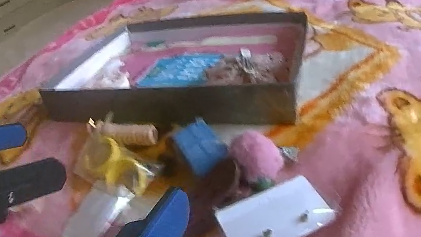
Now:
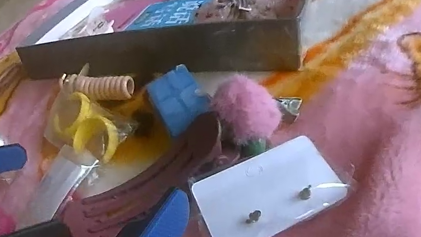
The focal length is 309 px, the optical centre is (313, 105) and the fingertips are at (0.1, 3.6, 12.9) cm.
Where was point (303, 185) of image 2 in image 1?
[302, 211]
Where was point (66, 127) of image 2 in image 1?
[97, 166]
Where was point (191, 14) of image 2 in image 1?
[201, 72]
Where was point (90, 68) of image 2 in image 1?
[114, 116]
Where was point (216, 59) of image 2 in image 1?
[227, 114]
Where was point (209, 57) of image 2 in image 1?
[222, 113]
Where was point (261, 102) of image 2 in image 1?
[268, 150]
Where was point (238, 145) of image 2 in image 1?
[251, 183]
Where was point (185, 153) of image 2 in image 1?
[209, 190]
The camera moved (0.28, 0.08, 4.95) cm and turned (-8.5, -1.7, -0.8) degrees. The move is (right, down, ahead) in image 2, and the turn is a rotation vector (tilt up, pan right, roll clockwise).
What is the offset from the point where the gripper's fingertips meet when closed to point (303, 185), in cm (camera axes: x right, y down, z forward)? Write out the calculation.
In image 1: (302, 211)
Lens distortion: too large to triangulate
Depth ≈ 13.2 cm
Right of the camera = (x - centre x) * depth / focal length = (303 - 313) * 13.2 / 309 = -0.4 cm
Down from the camera = (y - centre y) * depth / focal length = (185 - 105) * 13.2 / 309 = 3.4 cm
From the fingertips = (right, down, depth) - fingertips = (-0.4, 3.4, 13.2) - (0.1, 3.6, 12.9) = (-0.5, -0.2, 0.3) cm
Is that point where the fingertips would close? yes
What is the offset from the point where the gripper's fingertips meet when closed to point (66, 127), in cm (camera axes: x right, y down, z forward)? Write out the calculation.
In image 1: (97, 166)
Lens distortion: too large to triangulate
Depth ≈ 16.2 cm
Right of the camera ≈ -17.1 cm
Down from the camera ≈ 1.5 cm
From the fingertips = (right, down, depth) - fingertips = (-17.1, 1.5, 16.2) - (0.1, 3.6, 12.9) = (-17.2, -2.1, 3.3) cm
Is that point where the fingertips would close? no
